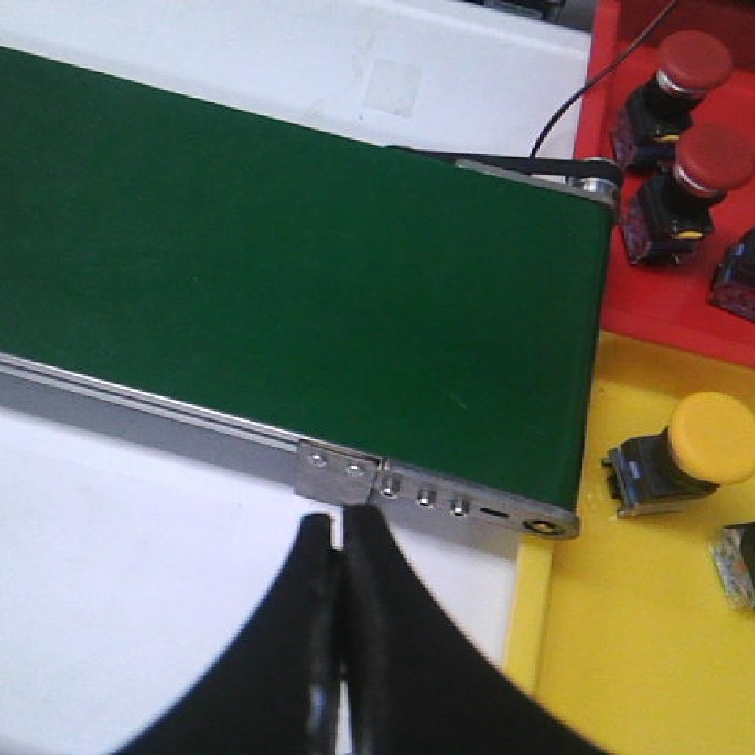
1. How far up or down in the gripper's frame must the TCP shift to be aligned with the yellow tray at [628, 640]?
down 16.6 centimeters
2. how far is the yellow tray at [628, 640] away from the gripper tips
27.7 centimeters
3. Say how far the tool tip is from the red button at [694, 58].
37.8 centimeters
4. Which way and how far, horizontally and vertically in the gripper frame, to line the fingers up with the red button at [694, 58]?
right 17.6 centimeters, then up 7.5 centimeters
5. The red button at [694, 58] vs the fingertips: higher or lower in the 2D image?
higher
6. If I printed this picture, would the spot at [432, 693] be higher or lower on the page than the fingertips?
lower
